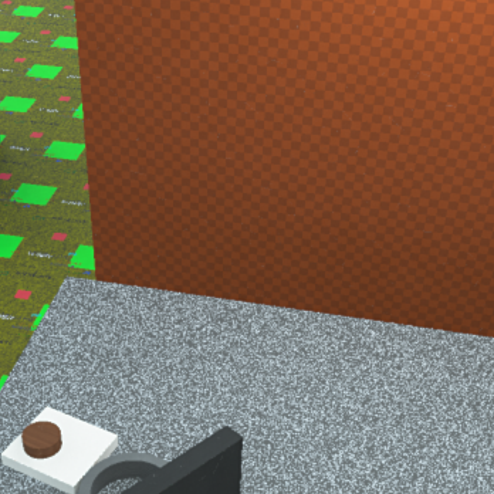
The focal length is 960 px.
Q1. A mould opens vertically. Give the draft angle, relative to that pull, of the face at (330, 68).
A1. 0 deg.

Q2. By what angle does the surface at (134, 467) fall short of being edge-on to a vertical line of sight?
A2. 1 deg.

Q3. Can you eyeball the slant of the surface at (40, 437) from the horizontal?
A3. 0 deg.

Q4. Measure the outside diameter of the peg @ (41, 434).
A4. 4 centimetres.

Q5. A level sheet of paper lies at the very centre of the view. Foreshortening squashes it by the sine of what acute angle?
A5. 34 deg.

